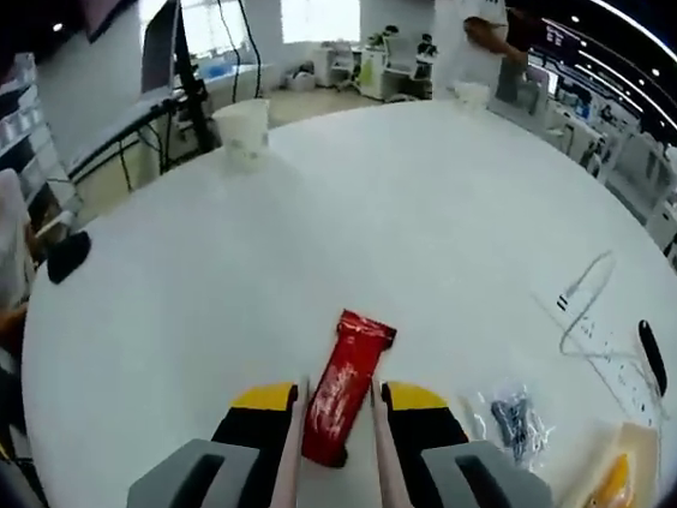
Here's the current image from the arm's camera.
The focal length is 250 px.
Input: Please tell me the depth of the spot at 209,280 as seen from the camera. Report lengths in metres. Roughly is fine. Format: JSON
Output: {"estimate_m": 0.20}
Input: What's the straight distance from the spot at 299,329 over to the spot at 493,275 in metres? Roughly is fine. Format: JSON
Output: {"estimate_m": 0.17}
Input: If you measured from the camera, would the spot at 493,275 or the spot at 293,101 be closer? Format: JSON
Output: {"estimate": "spot at 493,275"}
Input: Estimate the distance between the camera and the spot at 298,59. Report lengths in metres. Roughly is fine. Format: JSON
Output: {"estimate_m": 3.51}
